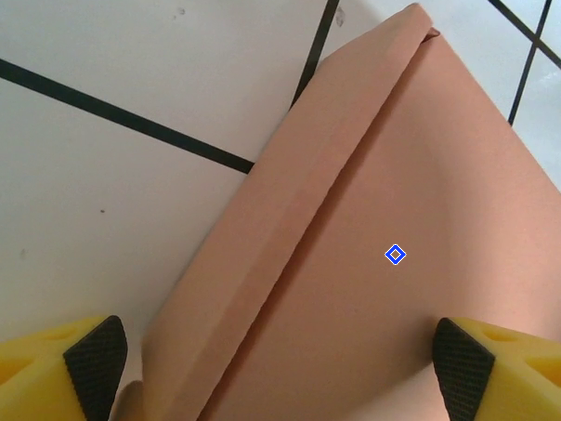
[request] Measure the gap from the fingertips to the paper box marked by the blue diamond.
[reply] 0.036 m
